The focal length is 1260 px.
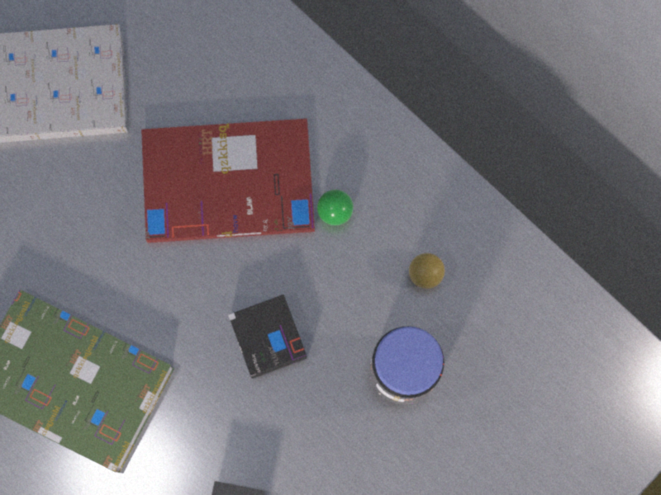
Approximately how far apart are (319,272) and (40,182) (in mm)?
361

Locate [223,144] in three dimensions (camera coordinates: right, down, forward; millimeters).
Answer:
(-131, -126, 1541)

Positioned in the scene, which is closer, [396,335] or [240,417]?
[396,335]

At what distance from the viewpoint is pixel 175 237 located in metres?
1.517

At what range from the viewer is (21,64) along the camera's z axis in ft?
5.097

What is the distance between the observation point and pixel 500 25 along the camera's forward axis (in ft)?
5.445

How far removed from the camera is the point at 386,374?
1385 millimetres

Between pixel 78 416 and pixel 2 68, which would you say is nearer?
pixel 78 416

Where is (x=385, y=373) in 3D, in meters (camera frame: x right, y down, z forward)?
(0.060, 0.139, 1.385)

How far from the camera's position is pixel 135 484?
4.833ft

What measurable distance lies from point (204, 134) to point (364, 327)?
1.009 feet

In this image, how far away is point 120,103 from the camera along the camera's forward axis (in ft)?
5.064

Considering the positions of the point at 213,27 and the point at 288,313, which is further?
the point at 213,27

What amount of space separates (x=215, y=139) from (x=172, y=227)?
0.396ft

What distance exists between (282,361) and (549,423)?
12.77 inches

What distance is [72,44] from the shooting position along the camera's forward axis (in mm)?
1559

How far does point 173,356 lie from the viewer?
4.935 feet
